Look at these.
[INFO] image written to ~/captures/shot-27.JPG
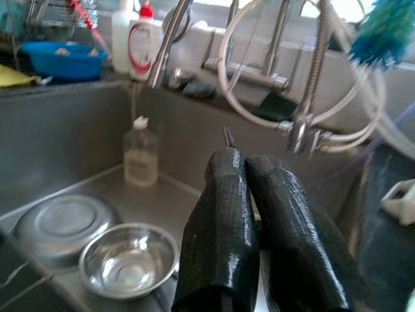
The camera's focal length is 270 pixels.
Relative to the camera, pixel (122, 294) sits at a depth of 39.0 cm.
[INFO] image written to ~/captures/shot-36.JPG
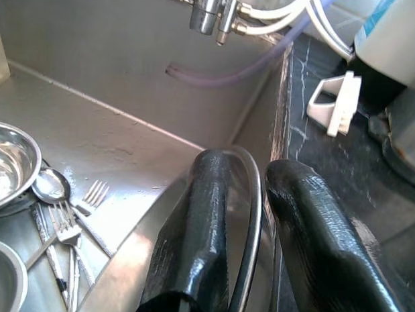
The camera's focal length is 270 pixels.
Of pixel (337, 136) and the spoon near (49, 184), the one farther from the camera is the spoon near (49, 184).
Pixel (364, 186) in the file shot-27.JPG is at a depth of 32.3 cm.
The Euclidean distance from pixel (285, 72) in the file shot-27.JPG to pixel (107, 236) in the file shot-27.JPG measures 42.9 cm.
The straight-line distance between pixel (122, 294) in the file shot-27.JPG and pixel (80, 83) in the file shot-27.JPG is 41.1 cm.
